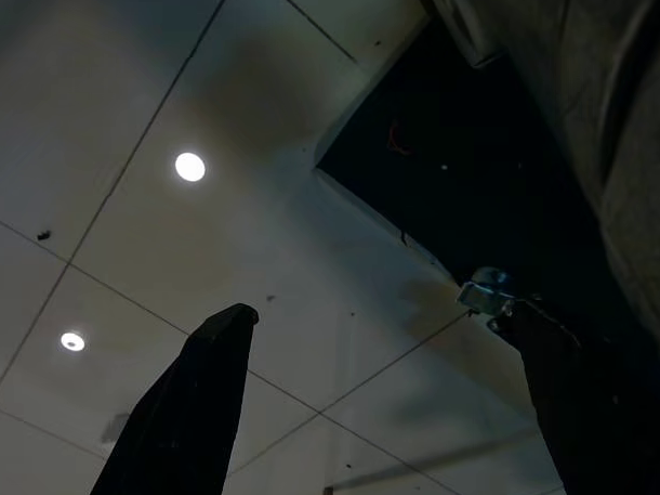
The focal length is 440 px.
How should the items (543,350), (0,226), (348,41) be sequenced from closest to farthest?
(543,350) → (348,41) → (0,226)

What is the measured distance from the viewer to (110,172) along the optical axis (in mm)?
696

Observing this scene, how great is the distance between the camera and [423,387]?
0.882 metres

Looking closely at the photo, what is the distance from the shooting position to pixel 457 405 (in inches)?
35.58

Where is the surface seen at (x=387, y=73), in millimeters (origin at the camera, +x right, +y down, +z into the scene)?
(75, -226, 569)

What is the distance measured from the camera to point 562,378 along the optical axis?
8.4 cm

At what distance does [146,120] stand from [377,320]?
1.653ft

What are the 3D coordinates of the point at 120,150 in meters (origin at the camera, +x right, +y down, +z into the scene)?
(-0.319, -0.149, 0.677)

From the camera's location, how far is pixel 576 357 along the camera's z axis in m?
0.083

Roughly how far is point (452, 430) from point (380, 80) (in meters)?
0.745

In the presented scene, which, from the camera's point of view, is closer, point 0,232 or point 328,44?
point 328,44

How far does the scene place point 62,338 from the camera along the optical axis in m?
0.863

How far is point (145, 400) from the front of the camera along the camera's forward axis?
0.256 feet

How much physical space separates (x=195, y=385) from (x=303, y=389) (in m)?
0.868

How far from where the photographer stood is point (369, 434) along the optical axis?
0.967 meters

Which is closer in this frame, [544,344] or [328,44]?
[544,344]

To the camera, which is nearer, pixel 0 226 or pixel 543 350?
pixel 543 350

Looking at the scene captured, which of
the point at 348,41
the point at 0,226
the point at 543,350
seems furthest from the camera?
the point at 0,226

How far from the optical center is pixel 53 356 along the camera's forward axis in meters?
0.886

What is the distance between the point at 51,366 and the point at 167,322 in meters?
0.282

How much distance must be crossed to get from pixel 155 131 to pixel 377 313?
0.474 meters

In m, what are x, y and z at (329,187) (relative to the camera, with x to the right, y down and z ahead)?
(-0.001, -0.090, 0.668)

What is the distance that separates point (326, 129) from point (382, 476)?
84.6 centimetres
